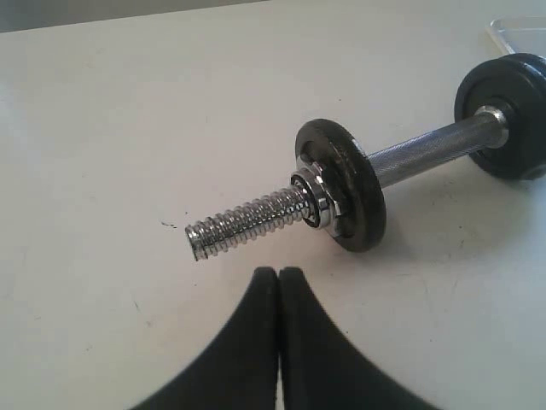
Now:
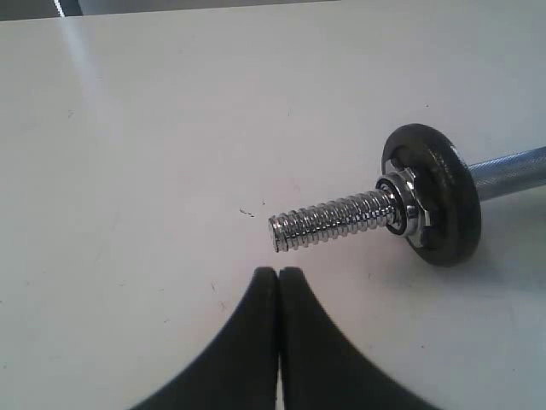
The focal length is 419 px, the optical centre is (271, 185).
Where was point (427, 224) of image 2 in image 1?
[338, 213]
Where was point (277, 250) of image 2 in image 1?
[196, 259]
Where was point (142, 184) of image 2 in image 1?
[52, 208]
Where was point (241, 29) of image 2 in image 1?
[151, 36]
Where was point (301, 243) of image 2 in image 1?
[220, 248]
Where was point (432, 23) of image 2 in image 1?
[338, 19]
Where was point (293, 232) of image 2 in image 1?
[210, 239]
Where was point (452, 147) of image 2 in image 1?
[351, 138]
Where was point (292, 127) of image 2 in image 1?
[209, 132]
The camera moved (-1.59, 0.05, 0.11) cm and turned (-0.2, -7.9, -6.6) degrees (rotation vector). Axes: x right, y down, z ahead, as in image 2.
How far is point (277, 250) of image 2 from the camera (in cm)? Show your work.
In image 1: (196, 259)
Lens distortion: small
With the camera's turn undone = (196, 259) rotated by (0.2, 7.9, 6.6) degrees = (247, 251)
Shift in x = 247 - 277 = -30 px
Pixels from centre = 247 - 271 = -24 px
Depth = (focal length · move right - pixels from centre · move ahead) / shift = (419 · (-1.59) - (-24) · 0.11) / (-30) = (-666.21 - (-2.64)) / (-30) = -663.57 / (-30) = 22.1 cm
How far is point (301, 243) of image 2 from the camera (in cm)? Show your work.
In image 1: (220, 248)
Lens distortion: small
With the camera's turn undone = (220, 248) rotated by (0.2, 7.9, 6.6) degrees = (271, 243)
Shift in x = 271 - 301 = -30 px
Pixels from centre = 271 - 271 = 0 px
Depth = (focal length · move right - pixels from centre · move ahead) / shift = (419 · (-1.59) - 0 · 0.11) / (-30) = (-666.21 - 0) / (-30) = -666.21 / (-30) = 22.2 cm
